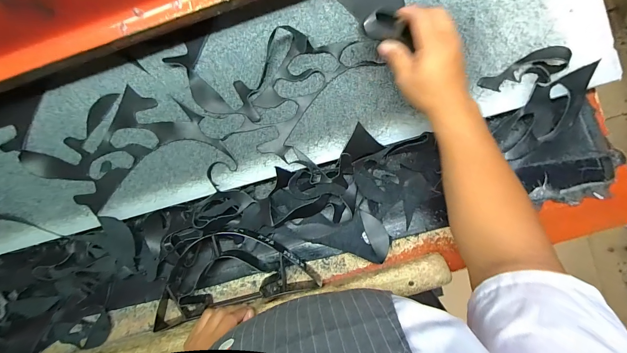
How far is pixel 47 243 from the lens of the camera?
465 millimetres

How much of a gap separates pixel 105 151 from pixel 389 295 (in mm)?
461

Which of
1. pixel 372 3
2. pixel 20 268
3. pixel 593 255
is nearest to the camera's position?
pixel 372 3

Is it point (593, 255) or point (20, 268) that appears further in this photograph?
point (593, 255)

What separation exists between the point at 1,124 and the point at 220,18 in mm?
386

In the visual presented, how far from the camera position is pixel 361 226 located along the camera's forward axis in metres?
0.45

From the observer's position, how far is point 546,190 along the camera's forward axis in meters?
0.43

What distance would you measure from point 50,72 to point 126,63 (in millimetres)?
95

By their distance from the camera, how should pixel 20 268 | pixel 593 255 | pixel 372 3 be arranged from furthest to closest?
pixel 593 255 > pixel 20 268 > pixel 372 3

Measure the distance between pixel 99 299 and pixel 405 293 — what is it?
493 millimetres

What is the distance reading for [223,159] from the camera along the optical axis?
17.29 inches

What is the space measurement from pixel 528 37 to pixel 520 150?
16.3 cm

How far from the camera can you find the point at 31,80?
0.40m

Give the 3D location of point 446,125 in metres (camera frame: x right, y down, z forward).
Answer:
(0.154, -0.058, 0.327)

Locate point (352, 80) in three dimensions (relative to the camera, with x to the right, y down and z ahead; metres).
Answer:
(0.058, -0.145, 0.427)

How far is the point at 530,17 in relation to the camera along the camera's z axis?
408 millimetres

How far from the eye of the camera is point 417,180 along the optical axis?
453mm

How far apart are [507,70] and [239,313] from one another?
52.6 centimetres

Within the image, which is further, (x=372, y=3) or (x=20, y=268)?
(x=20, y=268)

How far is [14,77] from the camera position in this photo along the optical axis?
38.7 cm

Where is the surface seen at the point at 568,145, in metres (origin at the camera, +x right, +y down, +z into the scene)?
(0.388, -0.047, 0.431)

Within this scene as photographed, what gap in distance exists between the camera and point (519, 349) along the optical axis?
0.22 meters

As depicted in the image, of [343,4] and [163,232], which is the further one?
[163,232]
